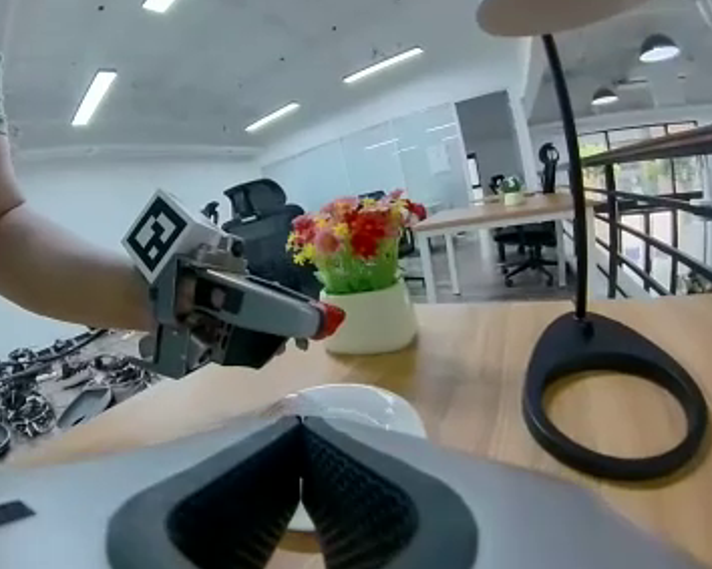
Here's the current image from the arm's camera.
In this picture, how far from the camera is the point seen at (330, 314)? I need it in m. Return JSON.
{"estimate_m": 0.244}

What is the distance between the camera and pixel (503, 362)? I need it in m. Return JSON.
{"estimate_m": 0.294}

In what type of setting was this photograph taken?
The photograph was taken in an indoor office or workspace.

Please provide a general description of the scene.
A pot of colourful flowers, a white dish and a stand with a black ring-shaped base rest on a wooden surface. A person's arm extends from the left beside a gripper device that bears a cube with a black-and-white marker. Office chairs, another table and a railing are visible in the background beneath ceiling lights.

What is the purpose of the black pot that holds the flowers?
The pot is white rather than black, and it serves as a container for the flowers.

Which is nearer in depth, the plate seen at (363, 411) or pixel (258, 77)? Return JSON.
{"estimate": "plate seen at (363, 411)"}

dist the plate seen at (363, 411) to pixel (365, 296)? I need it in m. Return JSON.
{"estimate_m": 0.136}

